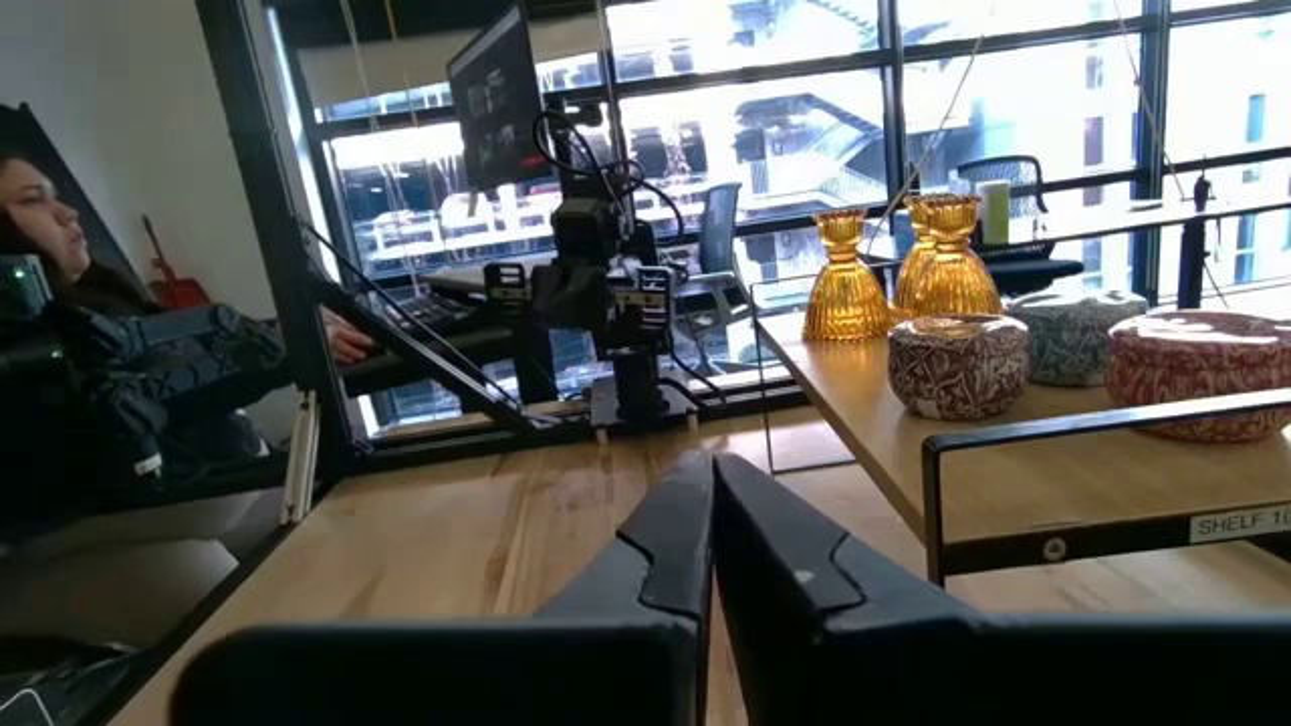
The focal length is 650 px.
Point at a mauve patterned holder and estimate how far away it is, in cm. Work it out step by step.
Location: (957, 353)
Edge pixels: (890, 367), (1025, 367)
Span in the image = 1025 - 890 = 135 px
True span ≈ 6.0 cm
Distance from the camera = focal length × true span / span in the image = 650 × 6.0 / 135 = 28.9 cm
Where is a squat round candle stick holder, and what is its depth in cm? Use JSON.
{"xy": [850, 315], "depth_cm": 48.7}
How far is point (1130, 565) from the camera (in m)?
0.406
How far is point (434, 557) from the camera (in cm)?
54.0
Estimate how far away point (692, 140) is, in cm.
355.9
